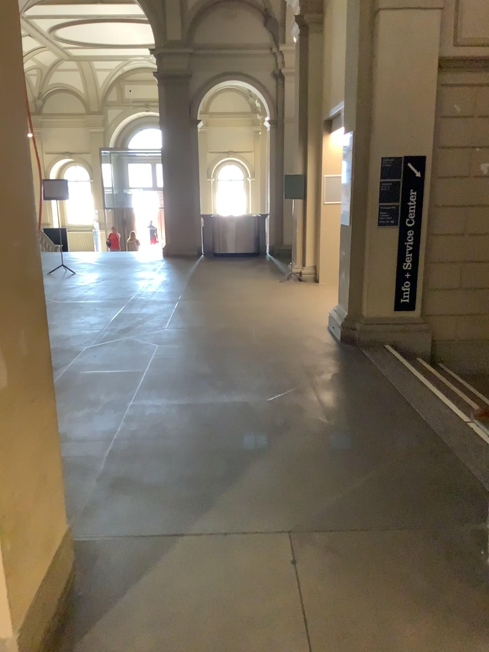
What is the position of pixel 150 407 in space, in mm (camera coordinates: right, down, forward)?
(-675, 642, 3924)

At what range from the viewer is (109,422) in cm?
366

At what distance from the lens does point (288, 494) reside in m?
2.78

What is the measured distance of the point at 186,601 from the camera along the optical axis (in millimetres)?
2061

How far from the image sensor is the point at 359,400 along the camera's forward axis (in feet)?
13.2

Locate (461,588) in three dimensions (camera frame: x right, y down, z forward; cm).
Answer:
(85, 105, 211)

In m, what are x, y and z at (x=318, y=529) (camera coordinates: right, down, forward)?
(0.34, 0.97, 2.49)

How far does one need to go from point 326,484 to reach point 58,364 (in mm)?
2928

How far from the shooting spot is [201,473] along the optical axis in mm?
2998

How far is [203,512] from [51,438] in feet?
3.16

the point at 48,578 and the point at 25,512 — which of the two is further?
the point at 48,578

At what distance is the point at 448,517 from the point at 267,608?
41.5 inches

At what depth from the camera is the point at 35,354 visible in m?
1.82

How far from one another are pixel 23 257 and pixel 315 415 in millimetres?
2524

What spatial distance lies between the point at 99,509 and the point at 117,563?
431mm

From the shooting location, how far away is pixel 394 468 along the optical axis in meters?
3.02

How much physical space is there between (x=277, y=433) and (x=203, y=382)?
3.64 ft

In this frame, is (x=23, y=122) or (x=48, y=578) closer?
(x=23, y=122)

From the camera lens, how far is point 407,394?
4.11 meters

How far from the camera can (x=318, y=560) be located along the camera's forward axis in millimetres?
2285
